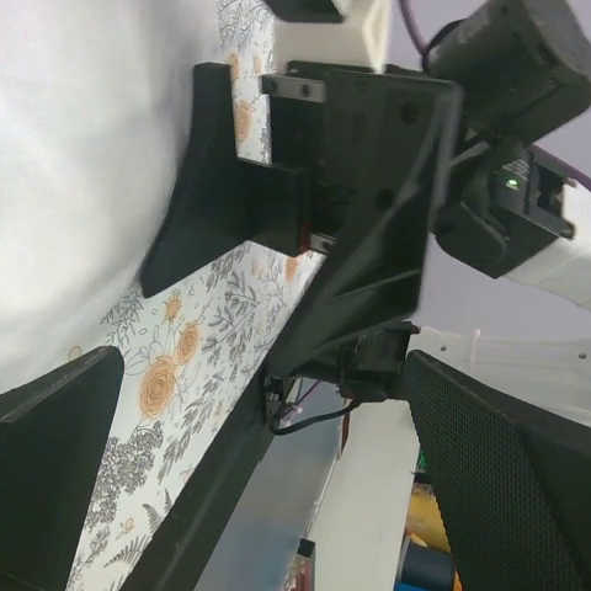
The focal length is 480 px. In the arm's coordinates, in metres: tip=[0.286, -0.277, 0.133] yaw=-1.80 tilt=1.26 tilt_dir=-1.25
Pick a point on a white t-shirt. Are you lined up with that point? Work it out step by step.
White t-shirt: pixel (15, 185)
Where the gripper would land, going straight down: (18, 313)
Error right in the image ≈ 0.007 m
Error up in the image ≈ 0.047 m
Image right, in the arm's axes = (cos(yaw), sin(yaw)) = (cos(-1.80), sin(-1.80)) = (-0.227, -0.974)
Image up, in the arm's axes = (-sin(yaw), cos(yaw)) = (0.974, -0.227)
Move = error right × image right + error up × image up = 0.007 × (-0.227, -0.974) + 0.047 × (0.974, -0.227) = (0.044, -0.017) m
New position = tip + move = (0.286, -0.277) + (0.044, -0.017) = (0.330, -0.294) m
Length of the move = √(0.044² + (-0.017)²) = 0.047 m
Lined up (within 0.02 m)? 0.047 ≥ 0.02, so no
